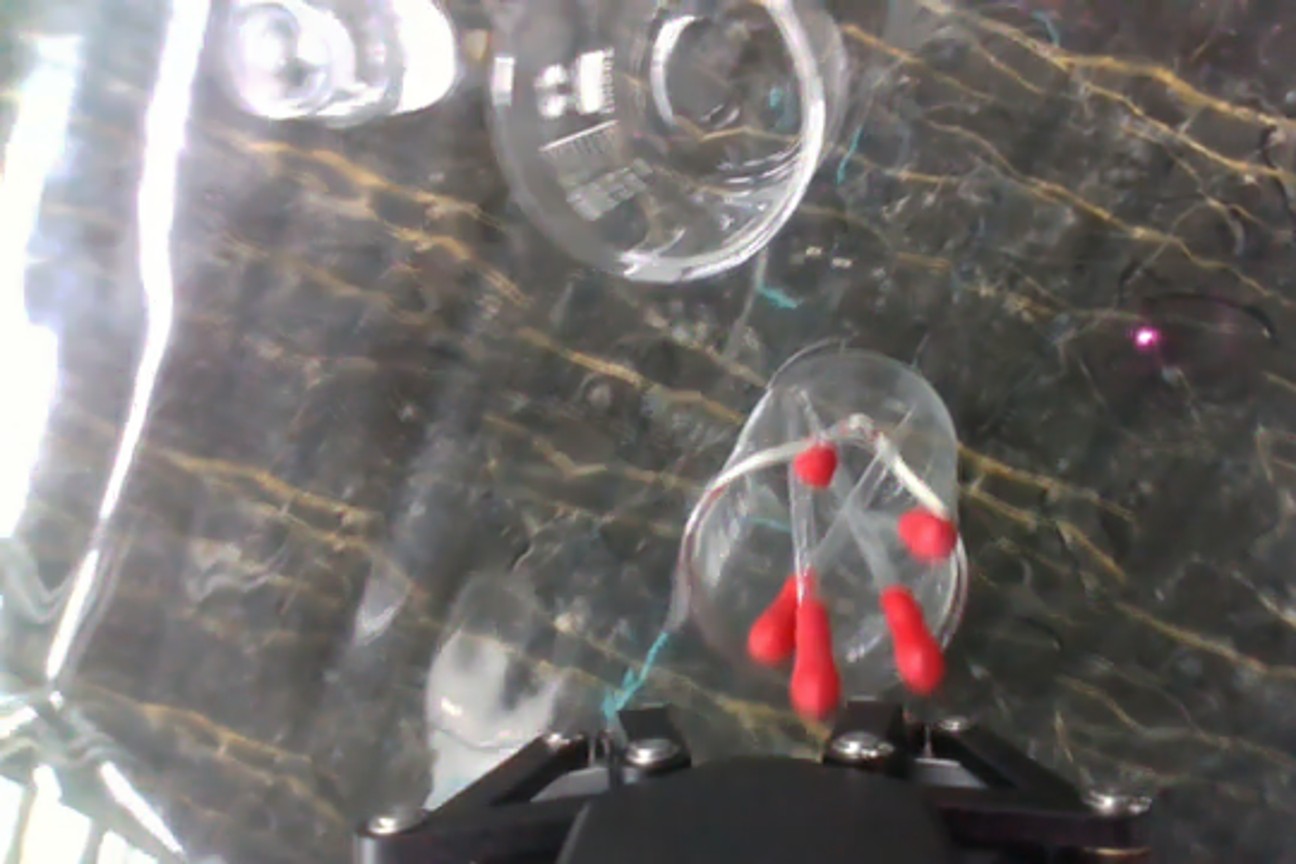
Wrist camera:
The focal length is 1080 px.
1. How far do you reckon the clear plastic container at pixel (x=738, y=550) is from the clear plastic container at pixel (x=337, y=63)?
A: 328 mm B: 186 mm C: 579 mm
B
